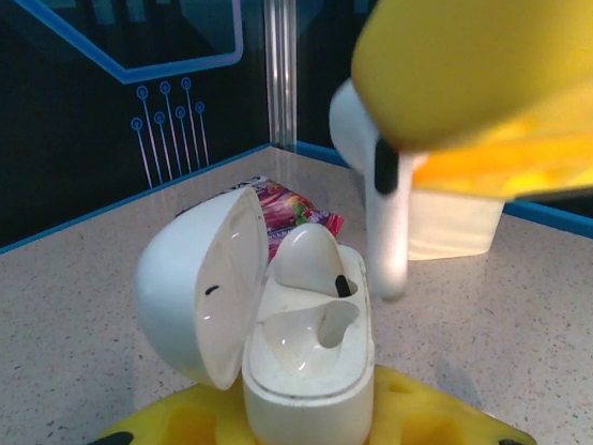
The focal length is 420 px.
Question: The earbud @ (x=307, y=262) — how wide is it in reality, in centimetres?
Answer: 1.2 cm

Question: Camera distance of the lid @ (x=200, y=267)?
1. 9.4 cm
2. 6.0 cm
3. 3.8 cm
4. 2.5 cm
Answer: 2. 6.0 cm

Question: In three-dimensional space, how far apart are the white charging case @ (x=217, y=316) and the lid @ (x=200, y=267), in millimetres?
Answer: 9 mm

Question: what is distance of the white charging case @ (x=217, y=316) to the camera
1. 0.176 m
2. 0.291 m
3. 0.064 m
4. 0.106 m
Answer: 3. 0.064 m

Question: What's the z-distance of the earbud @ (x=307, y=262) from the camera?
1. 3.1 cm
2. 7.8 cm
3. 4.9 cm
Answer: 2. 7.8 cm

